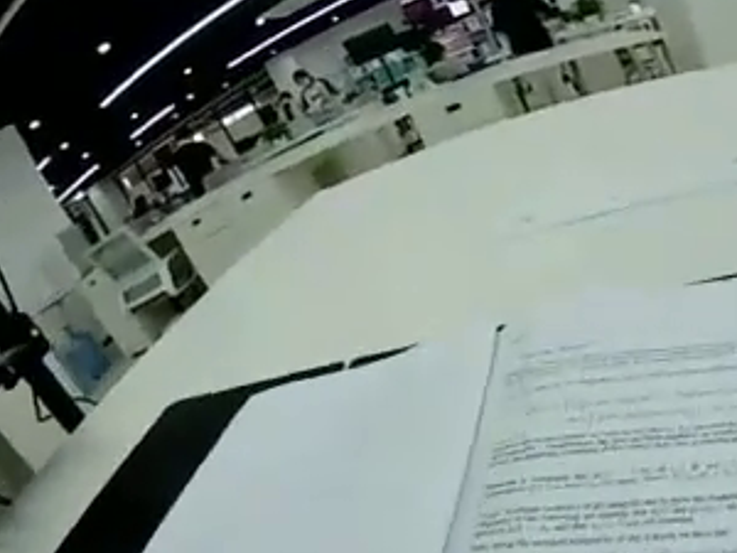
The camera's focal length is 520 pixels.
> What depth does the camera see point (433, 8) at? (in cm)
It's 455.0 centimetres away.
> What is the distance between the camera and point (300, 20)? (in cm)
Estimated at 593.9 centimetres.
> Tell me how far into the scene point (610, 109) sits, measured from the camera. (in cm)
I'd estimate 69.3 centimetres.
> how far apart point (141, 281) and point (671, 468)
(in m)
Around 3.268 metres.
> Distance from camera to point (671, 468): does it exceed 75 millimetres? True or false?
true
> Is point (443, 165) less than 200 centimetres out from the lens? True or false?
true
